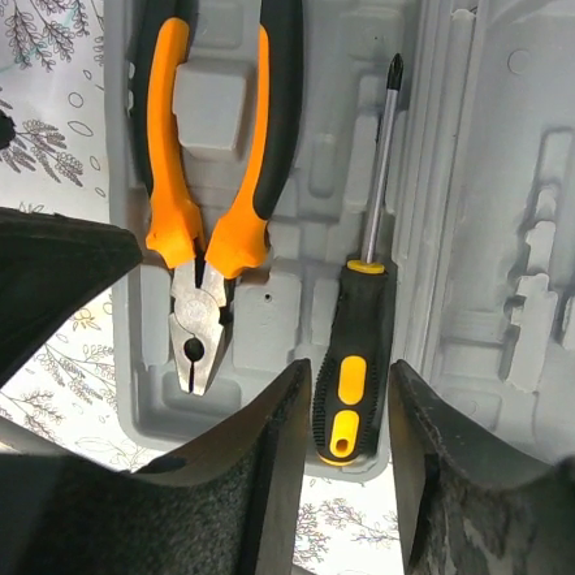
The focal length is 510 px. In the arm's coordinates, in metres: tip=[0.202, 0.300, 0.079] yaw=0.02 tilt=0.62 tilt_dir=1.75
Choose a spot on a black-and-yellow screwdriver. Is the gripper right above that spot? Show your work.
Black-and-yellow screwdriver: pixel (347, 392)
Going straight down, the gripper lands at: (365, 322)
Gap right in the picture ≈ -0.007 m
Gap up in the picture ≈ -0.027 m
Picture right, in the arm's axes = (cos(yaw), sin(yaw)) = (cos(0.02), sin(0.02)) = (1.000, 0.020)
Picture up, in the arm's axes = (-sin(yaw), cos(yaw)) = (-0.020, 1.000)
Move = gap right · picture right + gap up · picture up = -0.007 · (1.000, 0.020) + (-0.027) · (-0.020, 1.000) = (-0.006, -0.027) m
New position = tip + move = (0.202, 0.300) + (-0.006, -0.027) = (0.196, 0.273) m
Length of the move = √((-0.006)² + (-0.027)²) = 0.028 m
Lined up (within 0.02 m)? 0.028 ≥ 0.02, so no
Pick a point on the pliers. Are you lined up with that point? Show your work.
Pliers: pixel (206, 268)
Going straight down, the gripper lands at: (365, 322)
Gap right in the picture ≈ -0.065 m
Gap up in the picture ≈ 0.019 m
Picture right, in the arm's axes = (cos(yaw), sin(yaw)) = (cos(0.02), sin(0.02)) = (1.000, 0.020)
Picture up, in the arm's axes = (-sin(yaw), cos(yaw)) = (-0.020, 1.000)
Move = gap right · picture right + gap up · picture up = -0.065 · (1.000, 0.020) + 0.019 · (-0.020, 1.000) = (-0.065, 0.018) m
New position = tip + move = (0.202, 0.300) + (-0.065, 0.018) = (0.137, 0.318) m
Length of the move = √((-0.065)² + 0.018²) = 0.067 m
Lined up (within 0.02 m)? 0.067 ≥ 0.02, so no
